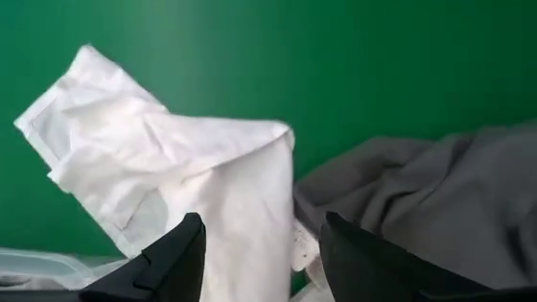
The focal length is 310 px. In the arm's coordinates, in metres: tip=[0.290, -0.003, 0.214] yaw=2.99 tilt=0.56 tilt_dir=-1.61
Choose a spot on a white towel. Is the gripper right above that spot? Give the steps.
White towel: pixel (182, 182)
Going straight down, the gripper lands at: (258, 235)
Error right in the image ≈ -0.075 m
Error up in the image ≈ 0.053 m
Image right, in the arm's axes = (cos(yaw), sin(yaw)) = (cos(2.99), sin(2.99)) = (-0.989, 0.151)
Image up, in the arm's axes = (-sin(yaw), cos(yaw)) = (-0.151, -0.989)
Move = error right * image right + error up * image up = -0.075 * (-0.989, 0.151) + 0.053 * (-0.151, -0.989) = (0.066, -0.064) m
Target = tip + move = (0.290, -0.003) + (0.066, -0.064) = (0.356, -0.067) m
Distance to move = sqrt(0.066^2 + (-0.064)^2) = 0.092 m
Lined up (within 0.02 m)? 0.092 >= 0.02, so no
